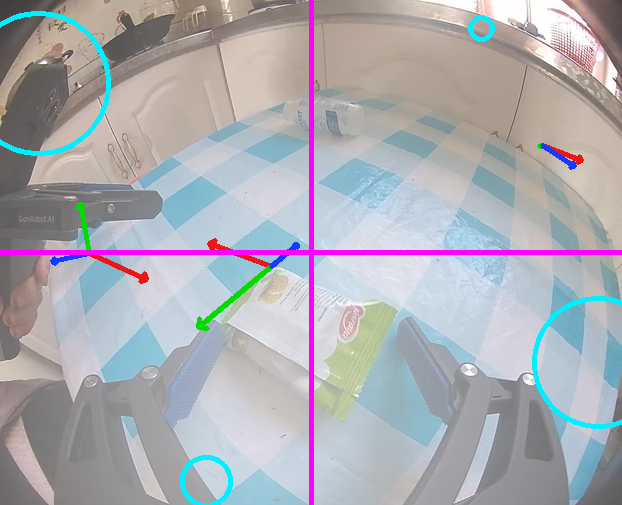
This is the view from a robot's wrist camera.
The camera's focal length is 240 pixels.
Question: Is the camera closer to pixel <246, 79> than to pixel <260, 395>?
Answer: no

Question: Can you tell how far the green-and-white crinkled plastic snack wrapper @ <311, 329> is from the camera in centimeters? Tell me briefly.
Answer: Looks like 9.9 cm.

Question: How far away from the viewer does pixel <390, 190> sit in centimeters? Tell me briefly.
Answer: Depth: 18.8 cm.

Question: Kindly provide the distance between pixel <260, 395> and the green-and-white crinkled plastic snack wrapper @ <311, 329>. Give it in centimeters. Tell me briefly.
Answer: ~4.5 cm

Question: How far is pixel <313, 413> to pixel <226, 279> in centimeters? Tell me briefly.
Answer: Straight line: 9.3 cm.

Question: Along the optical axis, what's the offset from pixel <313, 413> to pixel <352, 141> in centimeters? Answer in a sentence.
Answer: It's 15.0 cm farther away.

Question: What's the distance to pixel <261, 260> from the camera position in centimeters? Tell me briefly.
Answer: Estimated at 15.1 cm.

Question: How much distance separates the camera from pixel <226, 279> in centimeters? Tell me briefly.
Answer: Roughly 14.3 cm.

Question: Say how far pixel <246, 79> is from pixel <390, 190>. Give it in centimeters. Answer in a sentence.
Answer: My estimate is 67.1 cm.

